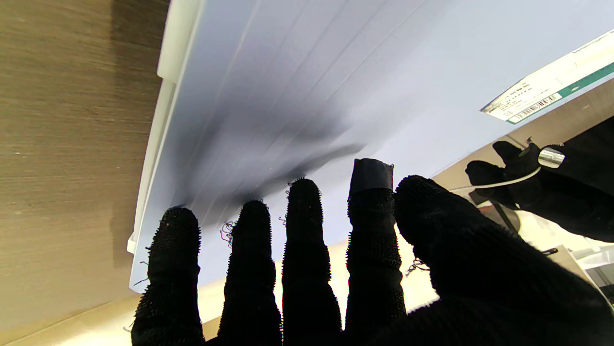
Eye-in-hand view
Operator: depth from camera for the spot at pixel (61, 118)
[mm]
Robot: 90 mm
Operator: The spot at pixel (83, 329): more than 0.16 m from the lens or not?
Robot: Yes
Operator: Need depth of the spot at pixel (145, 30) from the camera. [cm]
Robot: 7.6 cm
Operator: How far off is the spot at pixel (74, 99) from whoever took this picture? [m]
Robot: 0.086 m
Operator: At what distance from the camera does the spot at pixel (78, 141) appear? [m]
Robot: 0.101 m
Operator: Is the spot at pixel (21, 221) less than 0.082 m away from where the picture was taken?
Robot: No
